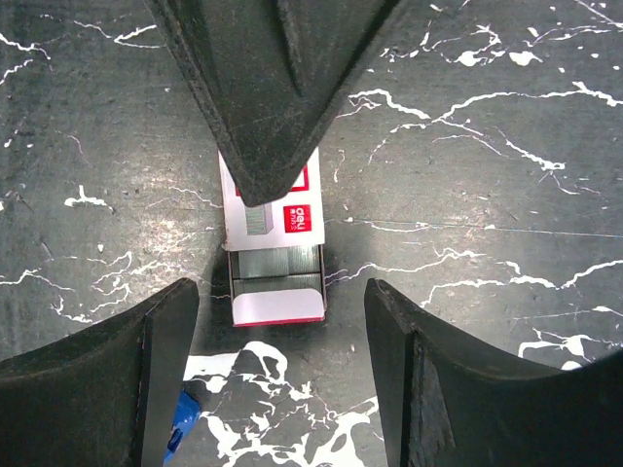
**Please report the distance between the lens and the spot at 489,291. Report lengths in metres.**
~0.180 meters

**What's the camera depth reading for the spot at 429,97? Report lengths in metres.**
~0.171 meters

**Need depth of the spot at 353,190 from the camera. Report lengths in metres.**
~0.172 meters

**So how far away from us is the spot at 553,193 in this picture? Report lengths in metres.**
~0.178 meters

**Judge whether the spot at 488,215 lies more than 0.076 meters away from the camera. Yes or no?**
yes

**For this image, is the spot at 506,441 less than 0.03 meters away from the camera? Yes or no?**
no

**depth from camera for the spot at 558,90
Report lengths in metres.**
~0.175 meters

